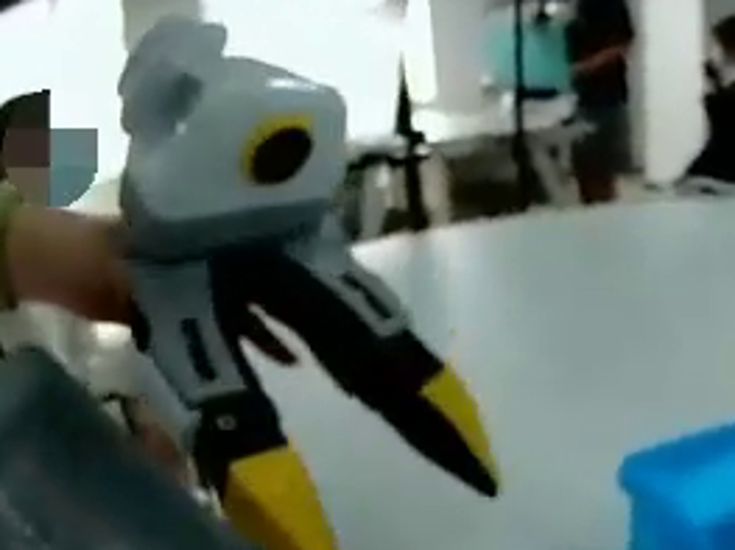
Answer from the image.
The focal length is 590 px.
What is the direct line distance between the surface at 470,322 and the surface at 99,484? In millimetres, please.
Straight line: 335mm.
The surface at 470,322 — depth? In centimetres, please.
49cm, roughly.
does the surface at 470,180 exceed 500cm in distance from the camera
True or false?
false
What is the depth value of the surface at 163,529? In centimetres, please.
Approximately 24cm.
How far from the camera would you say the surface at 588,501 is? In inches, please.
That's 10in.
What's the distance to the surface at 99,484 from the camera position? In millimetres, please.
It's about 227mm away.
